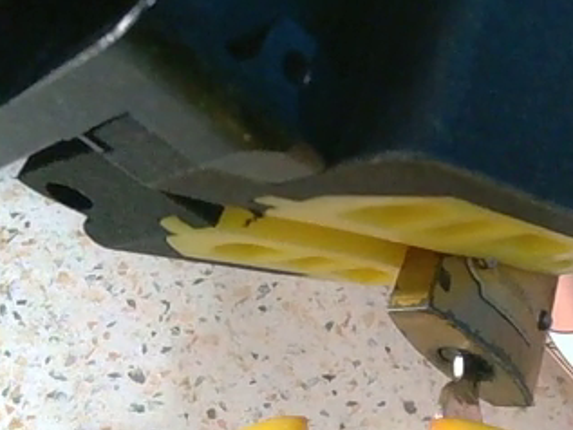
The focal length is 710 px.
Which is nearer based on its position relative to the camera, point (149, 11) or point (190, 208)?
point (149, 11)

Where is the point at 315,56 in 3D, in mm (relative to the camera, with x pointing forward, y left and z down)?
(59, -2, -13)

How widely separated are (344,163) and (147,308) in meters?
0.142

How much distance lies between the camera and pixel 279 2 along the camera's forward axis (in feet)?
0.188

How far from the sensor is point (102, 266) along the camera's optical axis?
0.198 m

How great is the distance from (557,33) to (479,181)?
0.94 inches

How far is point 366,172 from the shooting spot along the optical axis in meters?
0.061

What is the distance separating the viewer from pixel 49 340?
0.183 m

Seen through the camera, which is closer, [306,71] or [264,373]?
[306,71]

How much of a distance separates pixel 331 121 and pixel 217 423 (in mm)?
132

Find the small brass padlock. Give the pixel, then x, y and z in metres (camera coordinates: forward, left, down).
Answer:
[478,320], at (0.097, -0.027, 0.015)

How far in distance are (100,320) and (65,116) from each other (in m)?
0.135

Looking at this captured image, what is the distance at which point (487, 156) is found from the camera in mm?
61

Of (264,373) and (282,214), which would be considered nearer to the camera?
(282,214)

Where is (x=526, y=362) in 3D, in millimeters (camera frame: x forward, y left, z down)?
(104, -36, 22)

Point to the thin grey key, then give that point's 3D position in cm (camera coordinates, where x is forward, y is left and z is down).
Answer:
[454, 387], at (10.4, -2.5, 2.6)

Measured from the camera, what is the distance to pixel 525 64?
0.067 metres

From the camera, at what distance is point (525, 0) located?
69 mm

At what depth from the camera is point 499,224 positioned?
7.3 cm
